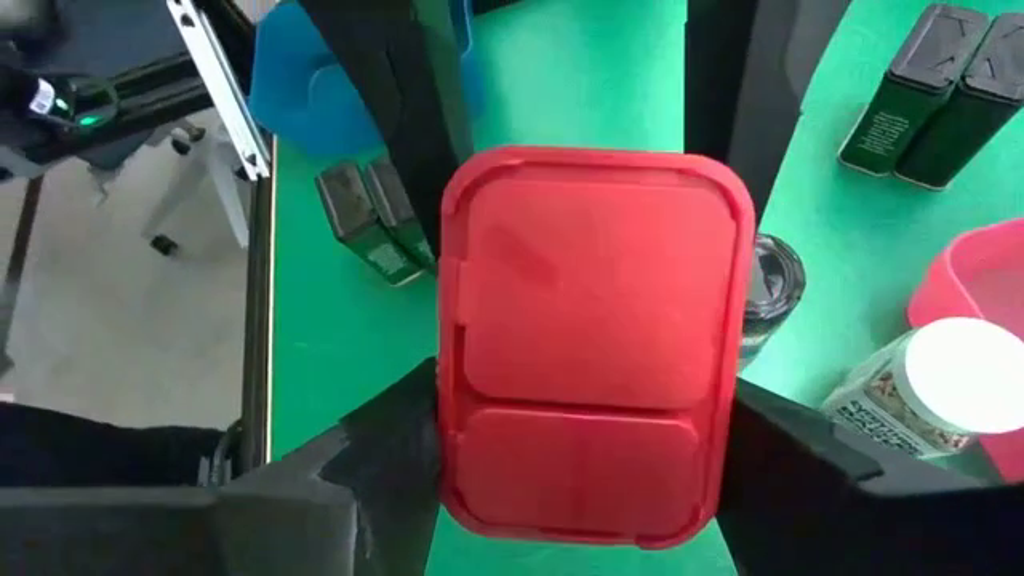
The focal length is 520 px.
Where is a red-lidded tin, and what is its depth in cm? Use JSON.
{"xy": [599, 239], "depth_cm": 7.7}
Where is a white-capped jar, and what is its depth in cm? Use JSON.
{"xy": [933, 392], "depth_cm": 20.0}
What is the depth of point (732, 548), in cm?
8.9
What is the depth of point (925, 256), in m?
0.32
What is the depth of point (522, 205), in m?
0.08
